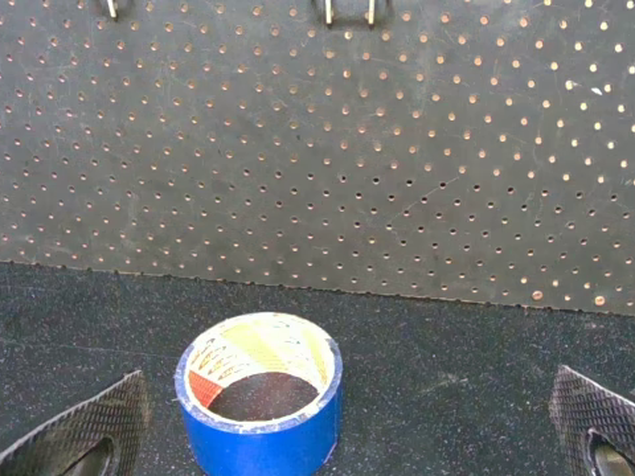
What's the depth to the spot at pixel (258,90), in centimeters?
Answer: around 31.9 cm
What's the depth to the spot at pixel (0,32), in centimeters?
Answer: around 33.9 cm
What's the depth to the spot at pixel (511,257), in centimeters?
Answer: around 33.8 cm
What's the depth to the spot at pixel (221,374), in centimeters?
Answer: around 27.2 cm
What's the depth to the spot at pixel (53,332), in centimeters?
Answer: around 34.5 cm
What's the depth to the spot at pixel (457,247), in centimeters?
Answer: around 34.3 cm
